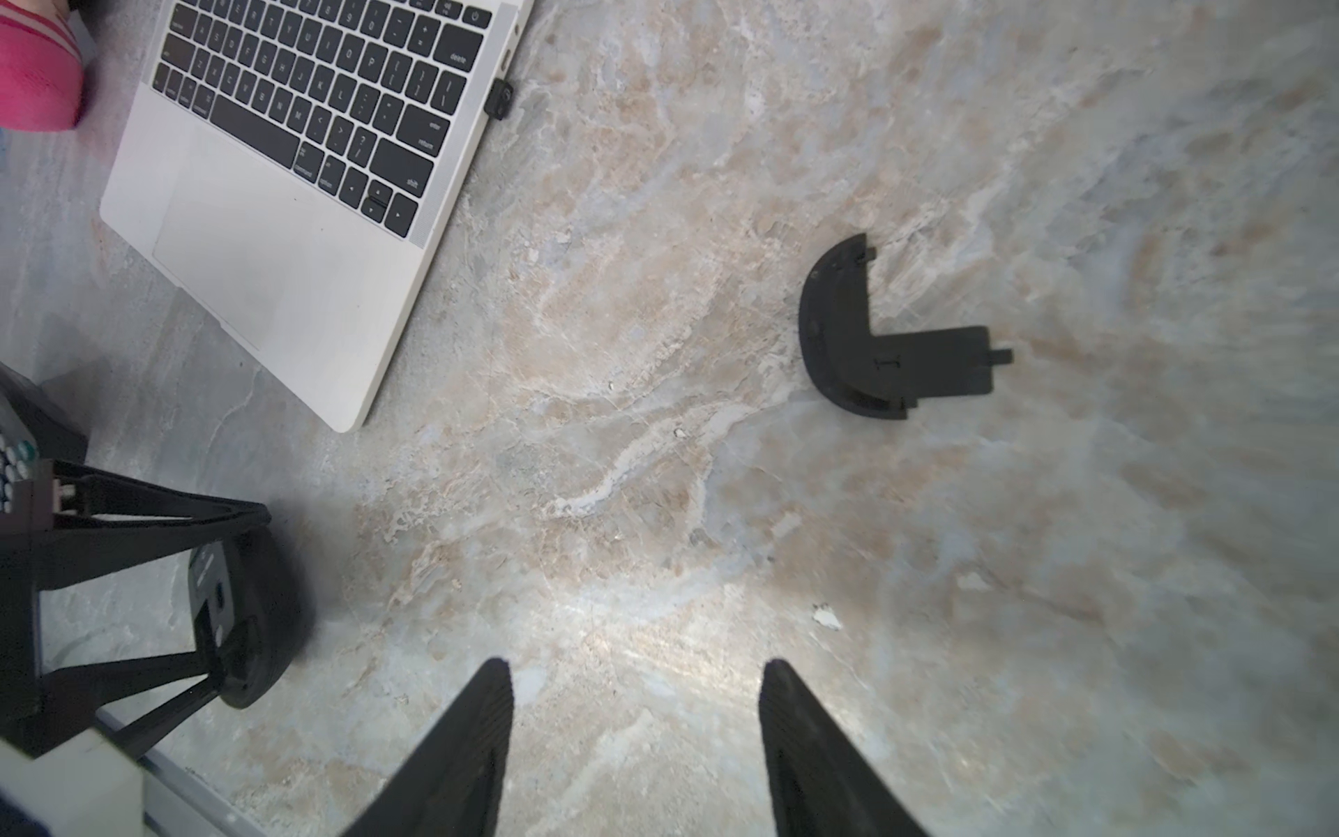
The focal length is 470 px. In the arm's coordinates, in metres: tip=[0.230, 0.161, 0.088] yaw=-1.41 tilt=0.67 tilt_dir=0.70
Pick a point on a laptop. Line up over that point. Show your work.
Laptop: at (300, 141)
Where the gripper would land: (727, 590)
Error right in the image ≈ -0.230 m
Error up in the image ≈ 0.208 m
Image right, in the arm's axes = (cos(yaw), sin(yaw)) = (cos(-1.41), sin(-1.41)) = (0.160, -0.987)
Image up, in the arm's axes = (-sin(yaw), cos(yaw)) = (0.987, 0.160)
Move = error right × image right + error up × image up = -0.230 × (0.160, -0.987) + 0.208 × (0.987, 0.160) = (0.168, 0.260) m
Goal = tip + move = (0.230, 0.161) + (0.168, 0.260) = (0.398, 0.421) m
Length of the move = √(0.168² + 0.260²) = 0.310 m
Lined up to begin with (within 0.02 m)? 0.310 ≥ 0.02, so no
